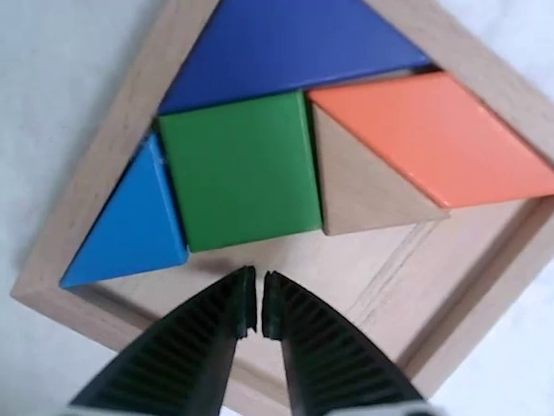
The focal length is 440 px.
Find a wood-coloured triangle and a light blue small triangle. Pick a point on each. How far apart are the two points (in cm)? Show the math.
Wood-coloured triangle: at (363, 190), depth ≈ 11.7 cm
Light blue small triangle: at (130, 228), depth ≈ 11.7 cm
Gap across the image ≈ 6.3 cm
Depth gap = 11.7 - 11.7 = 0.0 cm
Distance = √(gap across the image² + depth gap²) = √(6.3² + 0.0²) = 6.3 cm
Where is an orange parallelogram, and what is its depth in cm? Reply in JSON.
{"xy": [436, 136], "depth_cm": 11.5}
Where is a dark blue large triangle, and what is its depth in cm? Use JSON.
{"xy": [290, 50], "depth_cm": 10.8}
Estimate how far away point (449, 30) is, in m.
0.108
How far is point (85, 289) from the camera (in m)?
0.129
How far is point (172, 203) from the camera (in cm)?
11.8
